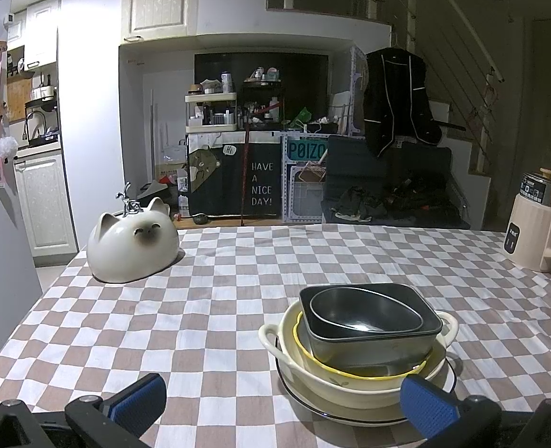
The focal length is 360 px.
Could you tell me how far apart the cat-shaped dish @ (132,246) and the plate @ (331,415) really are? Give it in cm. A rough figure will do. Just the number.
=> 43
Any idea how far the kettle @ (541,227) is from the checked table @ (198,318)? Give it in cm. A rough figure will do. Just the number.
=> 73
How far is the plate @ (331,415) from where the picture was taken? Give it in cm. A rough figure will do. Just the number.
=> 29
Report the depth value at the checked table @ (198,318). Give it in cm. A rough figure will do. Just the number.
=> 48
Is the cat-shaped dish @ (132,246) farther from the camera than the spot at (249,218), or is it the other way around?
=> spot at (249,218)
